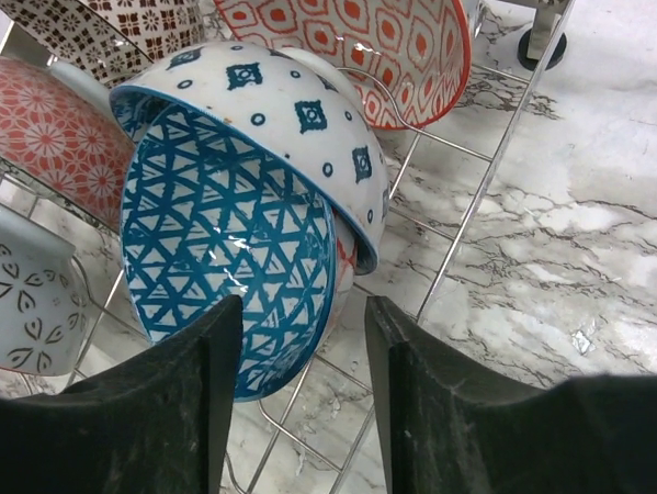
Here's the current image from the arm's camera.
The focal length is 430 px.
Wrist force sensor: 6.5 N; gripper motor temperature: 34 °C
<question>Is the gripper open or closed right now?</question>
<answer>It is open.</answer>
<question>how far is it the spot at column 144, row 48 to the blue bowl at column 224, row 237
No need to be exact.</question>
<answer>It's about 9cm.</answer>
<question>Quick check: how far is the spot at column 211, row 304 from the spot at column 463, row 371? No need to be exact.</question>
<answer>roughly 15cm</answer>
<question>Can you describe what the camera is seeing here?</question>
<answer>Several patterned bowls and cups are sitting in a metal wire rack on a white and grey marble-look surface. Their patterns are in blue, red and brown. Two black gripper fingers reach in from the bottom of the view.</answer>
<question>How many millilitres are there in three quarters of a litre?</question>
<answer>750 millilitres</answer>
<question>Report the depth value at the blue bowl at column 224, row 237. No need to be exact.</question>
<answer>Somewhere near 21cm.</answer>
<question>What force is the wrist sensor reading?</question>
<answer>The wrist force sensor reads 6.5 N.</answer>
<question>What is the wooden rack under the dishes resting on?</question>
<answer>The rack is metal wire rather than wood, and it rests on a marble-look surface.</answer>
